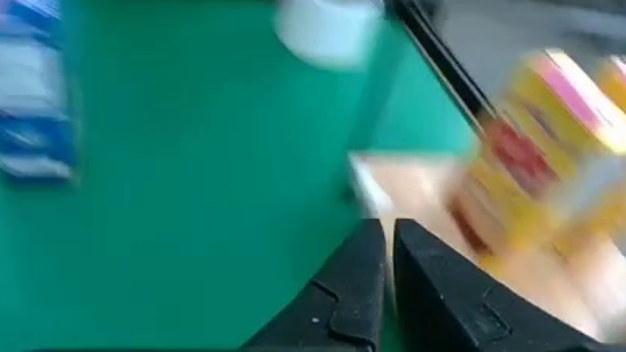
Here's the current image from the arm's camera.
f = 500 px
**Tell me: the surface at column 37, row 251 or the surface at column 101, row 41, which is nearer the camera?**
surface at column 37, row 251

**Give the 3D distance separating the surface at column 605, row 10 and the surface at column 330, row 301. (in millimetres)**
3923

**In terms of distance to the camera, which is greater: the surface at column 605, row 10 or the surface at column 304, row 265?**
surface at column 605, row 10

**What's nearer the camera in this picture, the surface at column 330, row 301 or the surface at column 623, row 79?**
surface at column 330, row 301

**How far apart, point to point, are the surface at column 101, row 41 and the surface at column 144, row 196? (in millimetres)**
201

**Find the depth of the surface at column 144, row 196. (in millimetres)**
368

